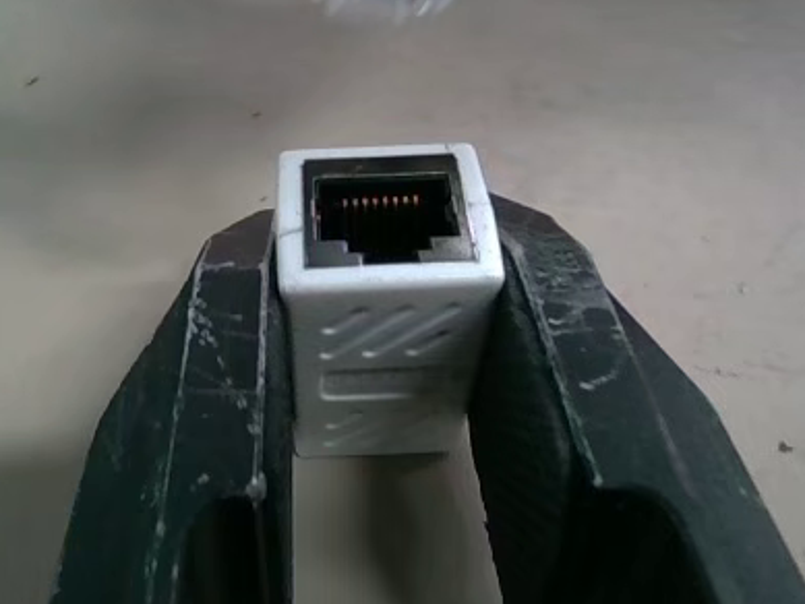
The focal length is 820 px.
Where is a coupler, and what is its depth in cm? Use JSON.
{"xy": [383, 286], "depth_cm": 7.5}
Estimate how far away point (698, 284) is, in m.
0.108
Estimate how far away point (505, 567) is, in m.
0.071
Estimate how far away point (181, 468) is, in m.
0.060
